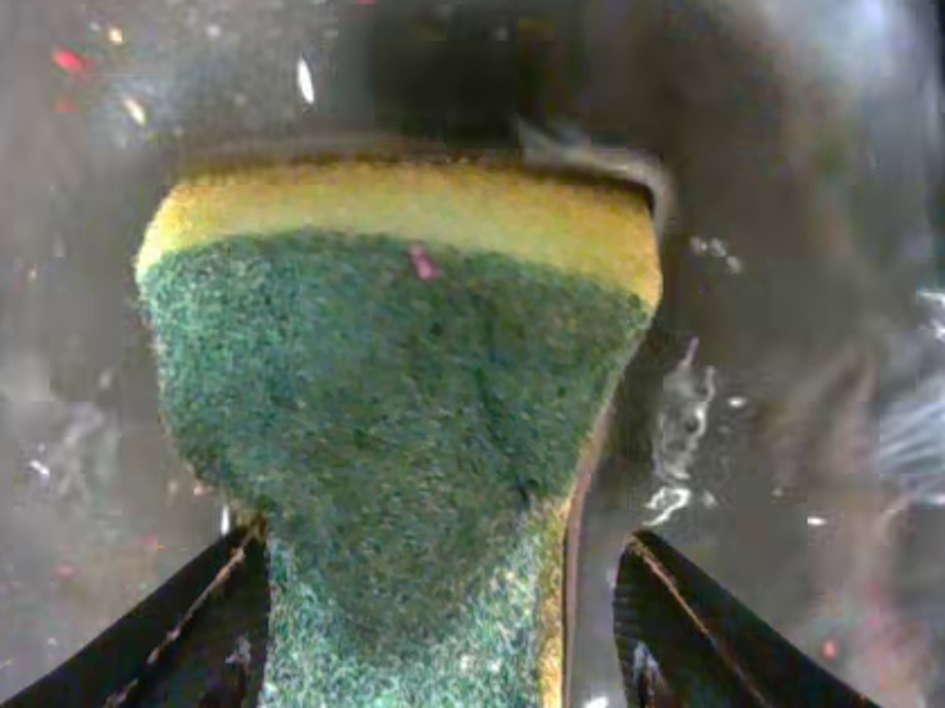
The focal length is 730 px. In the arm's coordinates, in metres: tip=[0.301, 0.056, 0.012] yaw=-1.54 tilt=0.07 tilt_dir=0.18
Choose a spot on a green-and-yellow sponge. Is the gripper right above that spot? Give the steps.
Green-and-yellow sponge: at (402, 416)
Going straight down, the gripper lands at: (438, 567)
Offset right in the image ≈ -0.005 m
Offset up in the image ≈ 0.022 m
Image right, in the arm's axes = (cos(yaw), sin(yaw)) = (cos(-1.54), sin(-1.54)) = (0.031, -1.000)
Image up, in the arm's axes = (-sin(yaw), cos(yaw)) = (1.000, 0.031)
Move = offset right · image right + offset up · image up = -0.005 · (0.031, -1.000) + 0.022 · (1.000, 0.031) = (0.022, 0.006) m
New position = tip + move = (0.301, 0.056) + (0.022, 0.006) = (0.323, 0.062) m
Length of the move = √(0.022² + 0.006²) = 0.023 m
Lined up (within 0.02 m)? 0.023 ≥ 0.02, so no
